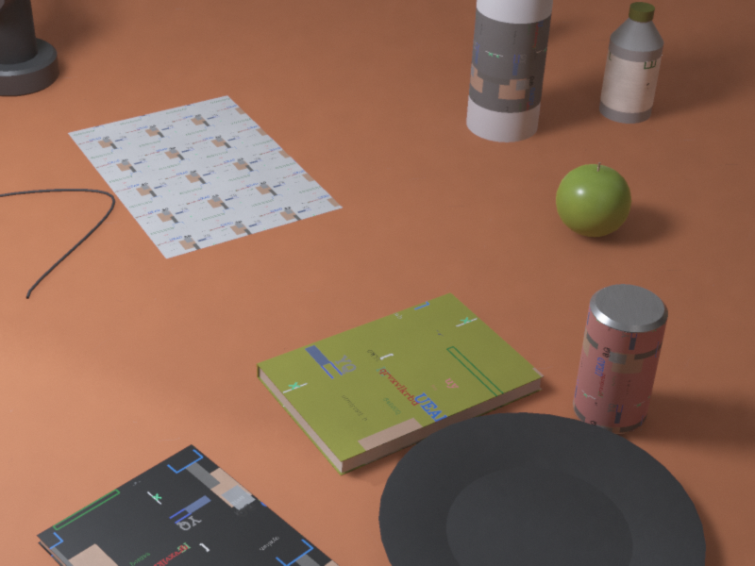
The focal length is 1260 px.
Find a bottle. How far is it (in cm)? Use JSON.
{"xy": [632, 67], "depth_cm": 153.0}
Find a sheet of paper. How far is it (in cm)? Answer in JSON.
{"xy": [201, 174], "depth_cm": 144.0}
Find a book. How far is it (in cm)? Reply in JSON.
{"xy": [396, 381], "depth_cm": 113.3}
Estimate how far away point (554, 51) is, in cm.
173.5
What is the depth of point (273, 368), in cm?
114.2
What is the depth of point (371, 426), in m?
1.084
